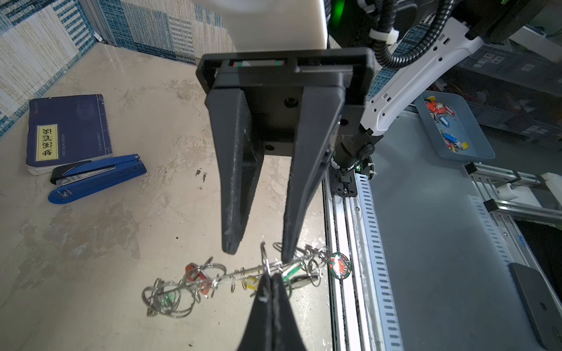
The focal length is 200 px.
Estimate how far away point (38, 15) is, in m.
0.465
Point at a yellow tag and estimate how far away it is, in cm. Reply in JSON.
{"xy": [47, 132], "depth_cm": 41.6}
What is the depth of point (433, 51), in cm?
32.1
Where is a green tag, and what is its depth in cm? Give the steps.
Pixel: (338, 262)
Opposite edges: (332, 275), (346, 256)
Size in the image = sqrt((346 - 332)**2 + (275 - 256)**2) = 24 px
Real size ~ 4.8 cm
Distance = focal length * real size / size in the image = 200 * 4.8 / 24 = 40.0 cm
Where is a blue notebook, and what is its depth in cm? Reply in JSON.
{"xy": [67, 133], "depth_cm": 42.7}
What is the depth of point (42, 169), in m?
0.379
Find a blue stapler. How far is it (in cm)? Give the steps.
Pixel: (80, 178)
Opposite edges: (88, 161), (99, 190)
Size in the image = sqrt((99 - 88)**2 + (190 - 161)**2) = 31 px
Real size ~ 5.9 cm
Distance = focal length * real size / size in the image = 200 * 5.9 / 31 = 38.1 cm
